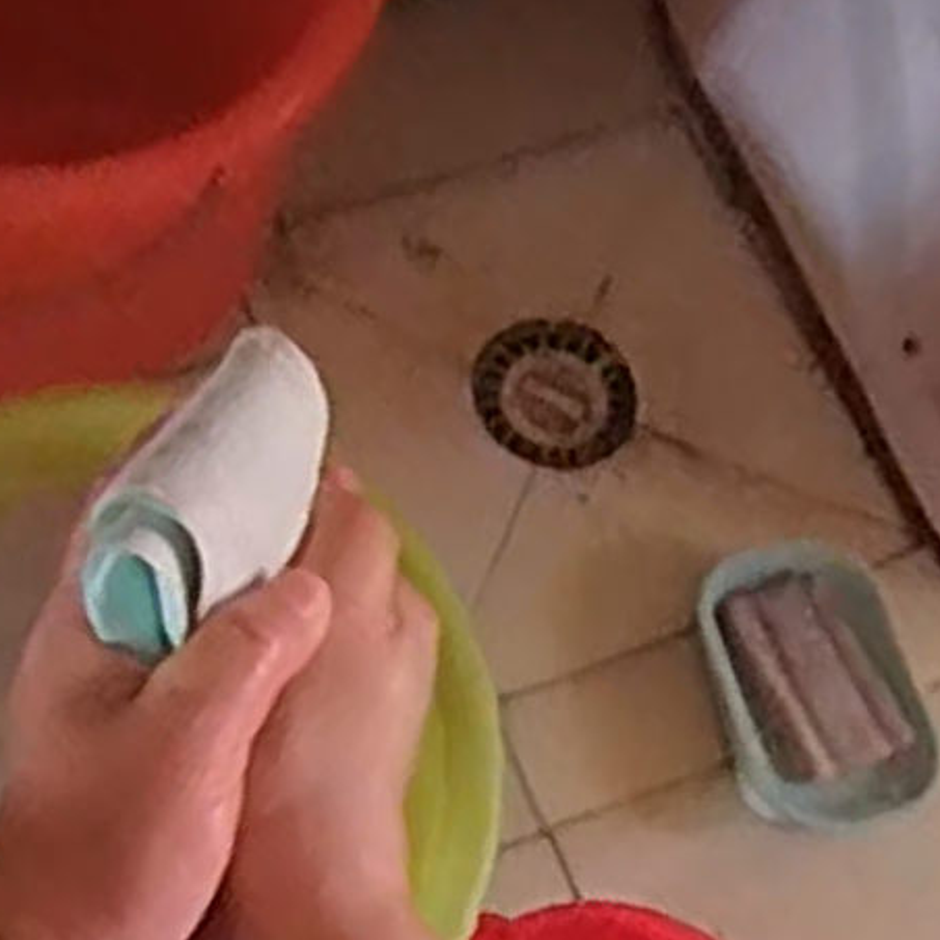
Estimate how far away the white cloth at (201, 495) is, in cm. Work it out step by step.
Opposite edges: (321, 378), (95, 637)
True size: about 7.5 cm
Size in pixels = sqrt((321 - 95)^2 + (637 - 378)^2) = 344 px
Focal length: about 1660 px
Depth = focal length * true size / size in pixels = 1660 * 7.5 / 344 = 36.2 cm
